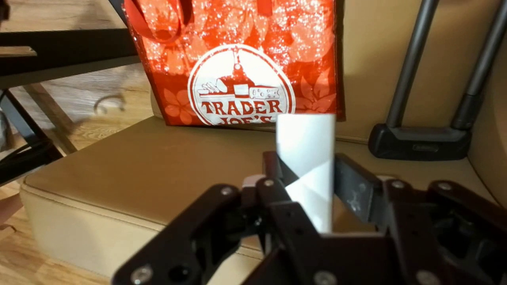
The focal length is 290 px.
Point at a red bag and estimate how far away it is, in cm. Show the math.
Location: (240, 56)
Endpoints: (143, 62), (341, 60)
Size in pixels = √((341 − 143)² + (62 − 60)²) = 198 px
True size ≈ 28.9 cm
Distance from the camera = focal length × true size / size in pixels = 290 × 28.9 / 198 = 42.3 cm
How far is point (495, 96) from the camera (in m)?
0.338
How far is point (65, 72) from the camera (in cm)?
58.2
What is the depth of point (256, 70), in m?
0.394
